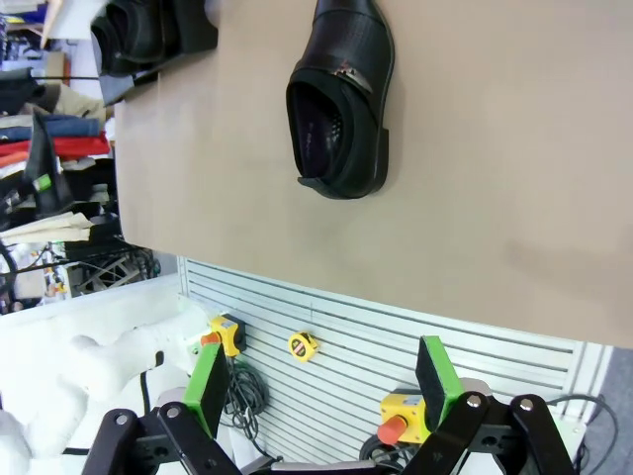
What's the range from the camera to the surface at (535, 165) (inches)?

The camera is 11.3 in from the surface at (535, 165).

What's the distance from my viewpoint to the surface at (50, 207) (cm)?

The camera is 64.5 cm from the surface at (50, 207).

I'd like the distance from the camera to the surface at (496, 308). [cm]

About 33.6 cm from the camera.

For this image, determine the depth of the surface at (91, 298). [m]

1.734 m, roughly.

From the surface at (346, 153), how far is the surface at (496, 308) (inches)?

Somewhere around 8.6 in.

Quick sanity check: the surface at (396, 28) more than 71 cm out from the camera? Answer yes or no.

No.

